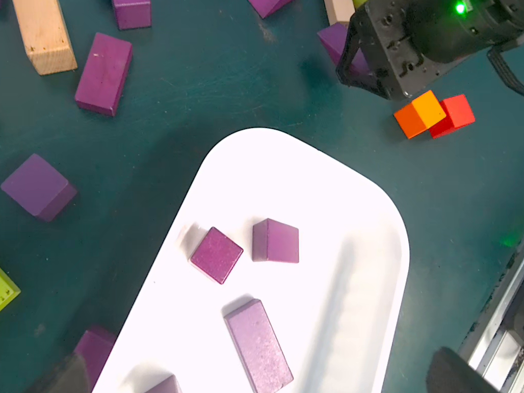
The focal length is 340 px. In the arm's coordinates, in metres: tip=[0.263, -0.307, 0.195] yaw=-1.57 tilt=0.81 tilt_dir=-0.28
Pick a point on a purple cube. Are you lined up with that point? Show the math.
Purple cube: at (36, 185)
Spot straight below the gripper: (190, 306)
Gap right in the image ≈ -0.107 m
Gap up in the image ≈ 0.073 m
Image right, in the arm's axes = (cos(yaw), sin(yaw)) = (cos(-1.57), sin(-1.57)) = (0.001, -1.000)
Image up, in the arm's axes = (-sin(yaw), cos(yaw)) = (1.000, 0.001)
Move = gap right * image right + gap up * image up = -0.107 * (0.001, -1.000) + 0.073 * (1.000, 0.001) = (0.073, 0.107) m
New position = tip + move = (0.263, -0.307) + (0.073, 0.107) = (0.336, -0.200) m
Length of the move = sqrt(0.073^2 + 0.107^2) = 0.130 m
Lined up (within 0.02 m)? 0.130 >= 0.02, so no
